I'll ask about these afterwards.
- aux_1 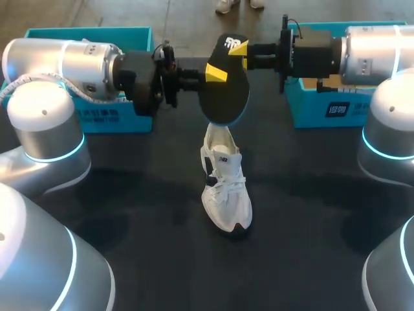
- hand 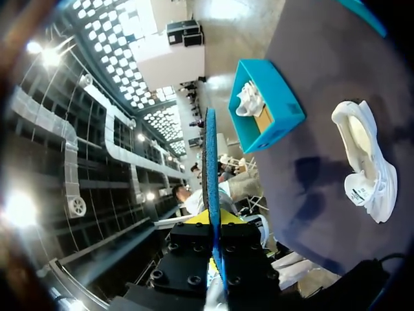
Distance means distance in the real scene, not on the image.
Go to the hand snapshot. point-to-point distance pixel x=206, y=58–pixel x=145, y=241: 8.39 metres.
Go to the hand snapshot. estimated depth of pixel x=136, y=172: 5.94 metres.
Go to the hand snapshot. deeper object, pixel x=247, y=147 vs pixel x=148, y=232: Pixel x=148, y=232.
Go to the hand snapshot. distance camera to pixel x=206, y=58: 4.38 metres.
